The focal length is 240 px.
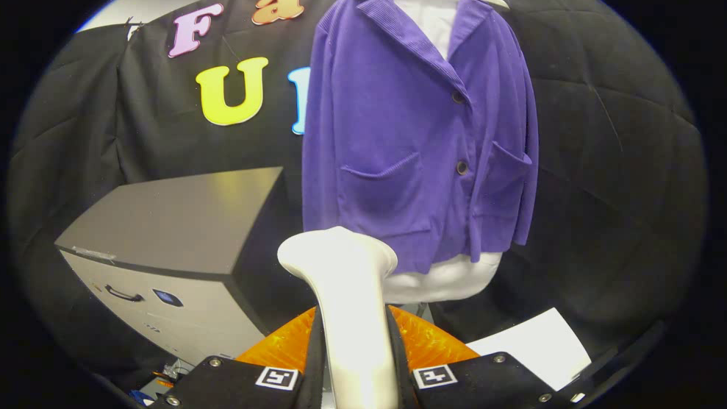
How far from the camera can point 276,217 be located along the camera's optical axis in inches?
14.50

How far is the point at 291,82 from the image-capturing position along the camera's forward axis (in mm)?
746

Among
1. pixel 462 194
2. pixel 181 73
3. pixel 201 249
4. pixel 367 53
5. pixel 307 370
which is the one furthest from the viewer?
pixel 181 73

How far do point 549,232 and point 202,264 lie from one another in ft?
2.839

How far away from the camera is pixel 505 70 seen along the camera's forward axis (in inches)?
9.95

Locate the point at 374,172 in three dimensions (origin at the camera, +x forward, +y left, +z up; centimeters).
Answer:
(32.9, -1.5, 5.0)

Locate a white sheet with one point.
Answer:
(535, 349)

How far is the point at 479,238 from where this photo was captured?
0.348 m

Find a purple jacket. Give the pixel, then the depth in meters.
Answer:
(414, 132), 0.309 meters

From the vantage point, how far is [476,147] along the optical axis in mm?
304

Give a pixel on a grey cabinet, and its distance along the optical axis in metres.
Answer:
(171, 228), 0.249 metres

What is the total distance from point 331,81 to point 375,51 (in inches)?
3.05

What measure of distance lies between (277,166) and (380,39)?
724 mm

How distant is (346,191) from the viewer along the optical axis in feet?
1.091

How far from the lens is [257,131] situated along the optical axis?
80.3 centimetres

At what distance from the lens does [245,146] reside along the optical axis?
815mm

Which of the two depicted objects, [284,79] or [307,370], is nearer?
[307,370]

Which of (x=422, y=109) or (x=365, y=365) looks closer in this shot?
(x=365, y=365)

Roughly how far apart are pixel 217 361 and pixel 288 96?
90.8 centimetres

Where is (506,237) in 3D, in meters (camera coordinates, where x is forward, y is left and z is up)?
(0.372, -0.254, -0.067)

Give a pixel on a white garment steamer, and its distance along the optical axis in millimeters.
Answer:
(348,316), 112 millimeters
